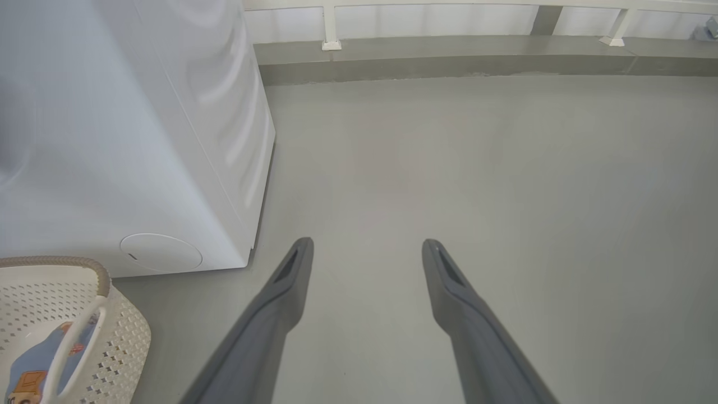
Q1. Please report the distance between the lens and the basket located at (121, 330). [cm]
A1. Around 33.6 centimeters.

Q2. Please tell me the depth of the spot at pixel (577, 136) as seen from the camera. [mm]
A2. Around 728 millimeters.

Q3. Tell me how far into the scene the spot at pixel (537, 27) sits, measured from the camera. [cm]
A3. Around 110.9 centimeters.

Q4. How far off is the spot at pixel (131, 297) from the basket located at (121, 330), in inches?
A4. Around 5.7 inches.

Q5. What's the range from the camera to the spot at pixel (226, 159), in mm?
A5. Around 406 millimeters.

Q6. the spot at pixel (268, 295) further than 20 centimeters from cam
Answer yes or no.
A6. No.

